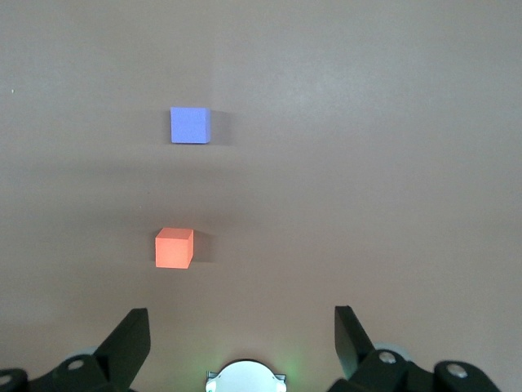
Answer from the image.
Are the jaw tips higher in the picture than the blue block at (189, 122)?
no
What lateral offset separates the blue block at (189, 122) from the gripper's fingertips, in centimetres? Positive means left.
11.3
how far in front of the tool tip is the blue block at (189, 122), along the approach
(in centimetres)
40.3
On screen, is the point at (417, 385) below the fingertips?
yes
